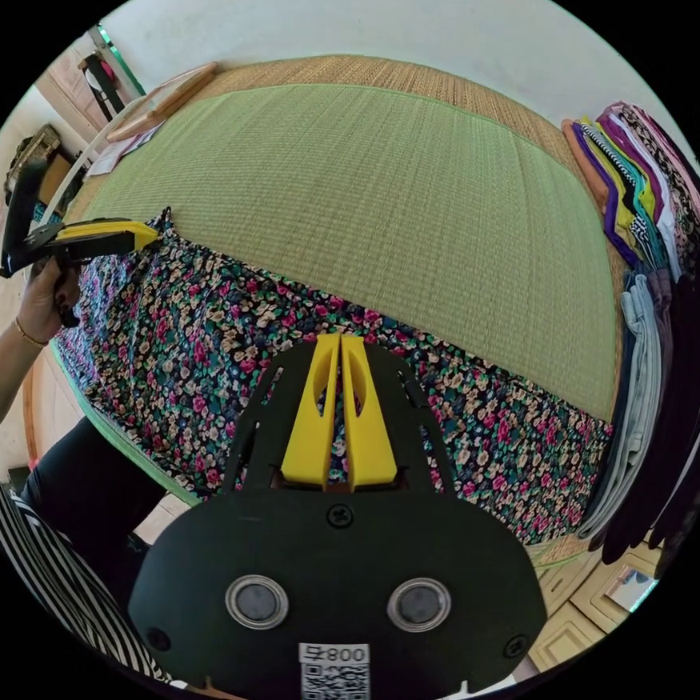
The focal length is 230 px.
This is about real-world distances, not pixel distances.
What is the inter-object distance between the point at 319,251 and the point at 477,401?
176 millimetres

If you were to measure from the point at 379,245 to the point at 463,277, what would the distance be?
0.077 metres

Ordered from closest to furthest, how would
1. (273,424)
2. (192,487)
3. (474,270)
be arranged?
(273,424), (192,487), (474,270)

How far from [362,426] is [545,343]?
0.661 feet

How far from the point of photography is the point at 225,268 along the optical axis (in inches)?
6.65

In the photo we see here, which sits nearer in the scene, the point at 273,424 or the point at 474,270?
the point at 273,424

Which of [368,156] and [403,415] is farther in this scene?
[368,156]

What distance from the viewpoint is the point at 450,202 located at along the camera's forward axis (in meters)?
0.180

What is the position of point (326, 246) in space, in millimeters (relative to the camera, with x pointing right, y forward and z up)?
(-20, 180, 88)

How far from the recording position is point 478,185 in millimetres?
181

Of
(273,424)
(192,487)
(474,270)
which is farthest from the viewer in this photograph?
(474,270)

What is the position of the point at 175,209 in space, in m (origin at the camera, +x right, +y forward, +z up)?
(-0.214, 0.193, 0.173)

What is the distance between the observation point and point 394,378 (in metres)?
0.090

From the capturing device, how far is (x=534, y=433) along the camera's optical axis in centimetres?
15.3

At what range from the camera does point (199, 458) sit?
0.149m

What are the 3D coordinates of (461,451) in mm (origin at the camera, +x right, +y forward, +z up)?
(86, 153, -79)

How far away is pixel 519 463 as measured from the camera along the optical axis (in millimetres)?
150

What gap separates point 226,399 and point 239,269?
108 millimetres

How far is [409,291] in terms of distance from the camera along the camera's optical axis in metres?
0.174

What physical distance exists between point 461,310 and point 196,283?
0.230 metres

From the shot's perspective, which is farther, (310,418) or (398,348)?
(398,348)

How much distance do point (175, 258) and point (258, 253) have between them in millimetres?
92

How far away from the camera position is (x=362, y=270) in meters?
0.176
